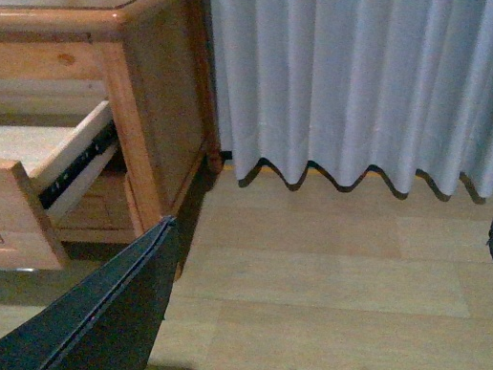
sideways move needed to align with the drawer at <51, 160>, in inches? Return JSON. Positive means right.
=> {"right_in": -11.4}
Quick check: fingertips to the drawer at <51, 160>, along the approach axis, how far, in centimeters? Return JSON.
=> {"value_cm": 28.0}
